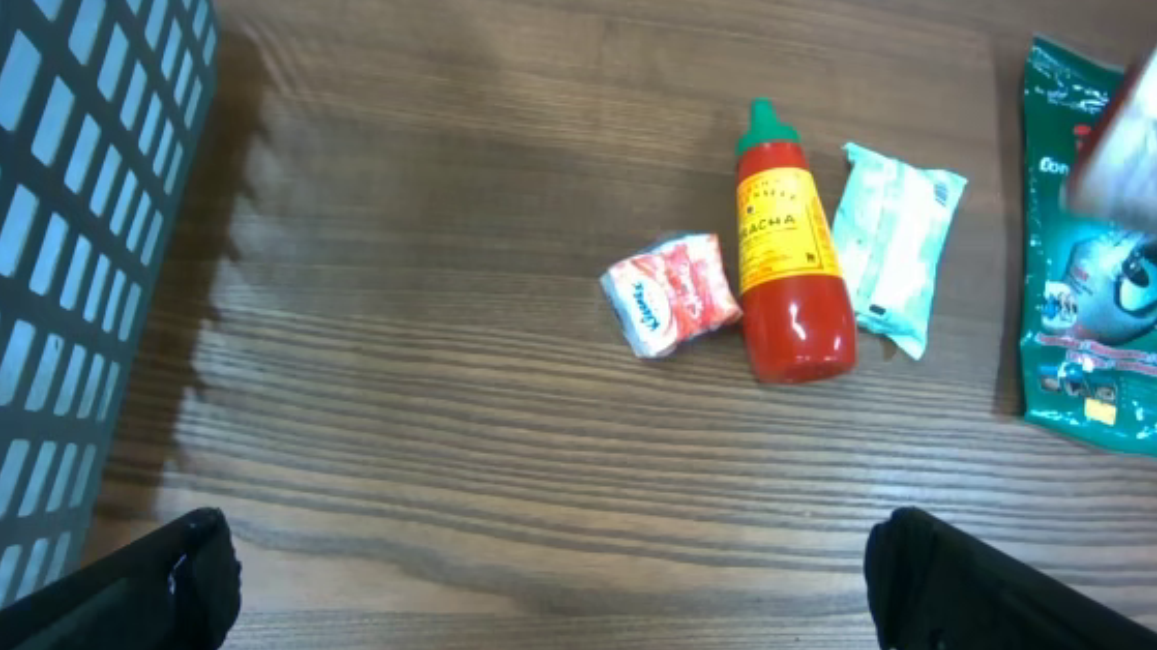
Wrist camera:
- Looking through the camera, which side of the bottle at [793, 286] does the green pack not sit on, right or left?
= left
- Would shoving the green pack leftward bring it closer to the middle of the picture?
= yes
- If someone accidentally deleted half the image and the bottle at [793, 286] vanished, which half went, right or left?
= right
